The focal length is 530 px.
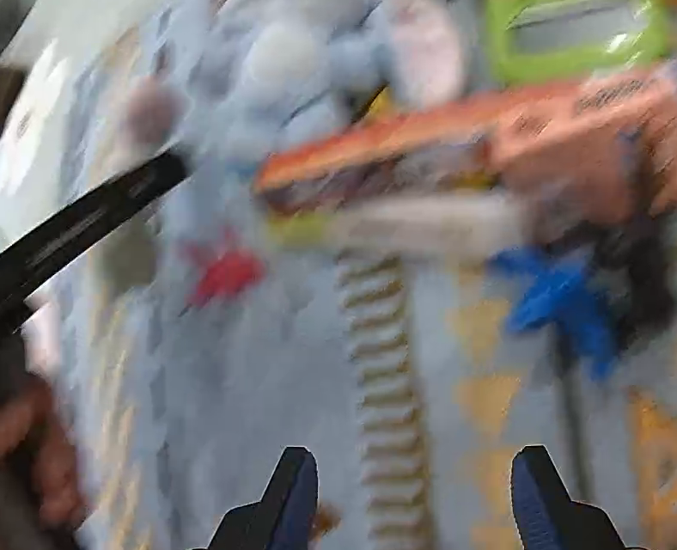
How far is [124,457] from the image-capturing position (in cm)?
28.3

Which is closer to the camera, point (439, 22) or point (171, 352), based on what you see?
point (439, 22)

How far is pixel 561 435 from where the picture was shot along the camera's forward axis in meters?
0.151

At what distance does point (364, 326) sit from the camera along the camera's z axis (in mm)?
201

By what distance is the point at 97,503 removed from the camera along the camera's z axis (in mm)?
298

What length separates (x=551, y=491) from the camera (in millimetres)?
92

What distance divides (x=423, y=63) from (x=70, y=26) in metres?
0.483

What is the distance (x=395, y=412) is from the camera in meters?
0.187

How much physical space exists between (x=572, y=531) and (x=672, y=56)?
16.1 cm

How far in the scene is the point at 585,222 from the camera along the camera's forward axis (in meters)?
0.149

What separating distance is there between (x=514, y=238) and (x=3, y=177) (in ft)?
1.867

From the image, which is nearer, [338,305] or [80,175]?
[338,305]

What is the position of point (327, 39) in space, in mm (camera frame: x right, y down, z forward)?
(-6, -97, 204)

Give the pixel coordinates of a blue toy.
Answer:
(551, 302)

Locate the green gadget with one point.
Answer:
(576, 27)

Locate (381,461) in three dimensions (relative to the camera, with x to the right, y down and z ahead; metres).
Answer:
(0.015, 0.068, 0.186)

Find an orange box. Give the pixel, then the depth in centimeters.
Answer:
(473, 147), 15.4 centimeters

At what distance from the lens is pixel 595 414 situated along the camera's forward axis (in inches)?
5.75

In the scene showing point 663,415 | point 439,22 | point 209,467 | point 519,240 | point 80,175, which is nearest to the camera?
point 663,415

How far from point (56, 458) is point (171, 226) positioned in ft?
0.463
